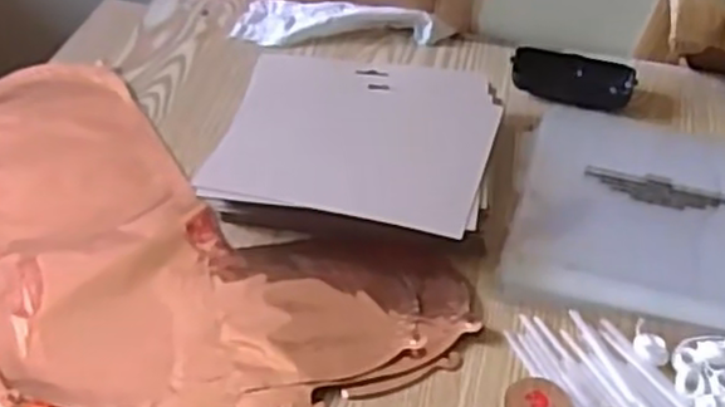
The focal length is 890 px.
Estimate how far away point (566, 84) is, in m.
0.778
